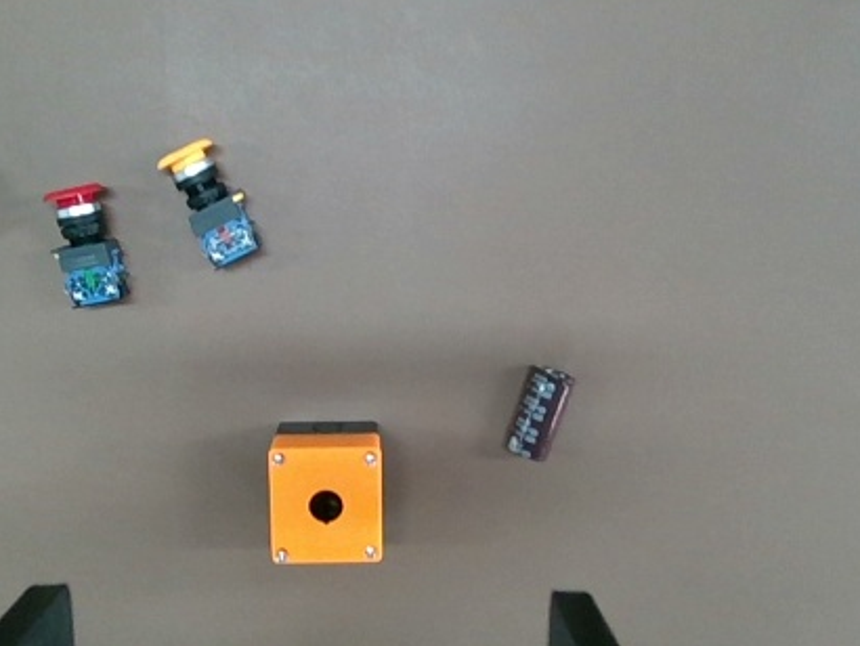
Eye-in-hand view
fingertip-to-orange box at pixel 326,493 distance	37.3cm
